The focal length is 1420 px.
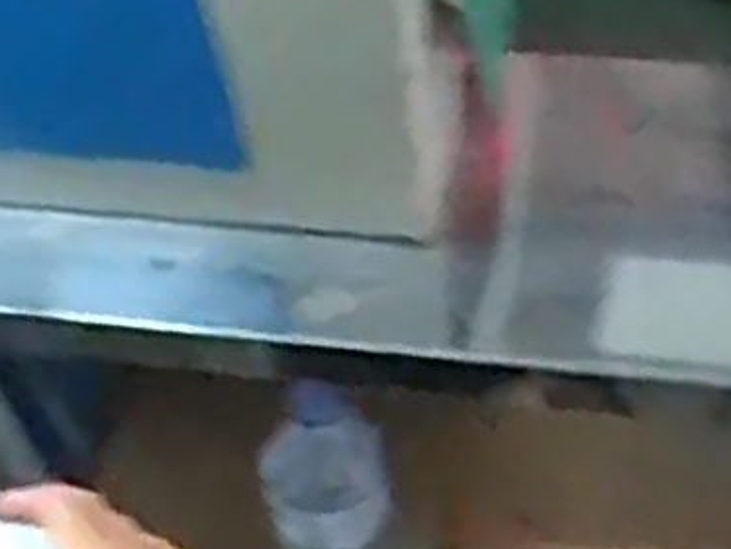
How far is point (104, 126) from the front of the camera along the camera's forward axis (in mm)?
811

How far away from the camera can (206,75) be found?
0.777m

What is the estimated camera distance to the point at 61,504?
625 millimetres

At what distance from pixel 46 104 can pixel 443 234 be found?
24.5 cm

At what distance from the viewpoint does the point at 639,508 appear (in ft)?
4.929

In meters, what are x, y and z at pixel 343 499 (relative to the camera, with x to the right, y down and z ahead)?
(-0.016, 0.163, 1.056)

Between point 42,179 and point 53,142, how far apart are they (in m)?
0.032

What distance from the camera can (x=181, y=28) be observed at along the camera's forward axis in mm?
750

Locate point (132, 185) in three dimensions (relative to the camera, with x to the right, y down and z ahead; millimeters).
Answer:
(-140, -53, 849)

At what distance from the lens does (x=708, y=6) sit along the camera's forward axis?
106.9cm

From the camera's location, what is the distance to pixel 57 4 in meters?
0.742

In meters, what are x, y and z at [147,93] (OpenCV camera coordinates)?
(-0.122, -0.102, 0.792)

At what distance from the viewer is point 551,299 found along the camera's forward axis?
92.02 inches

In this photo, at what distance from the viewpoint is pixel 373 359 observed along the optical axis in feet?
2.738
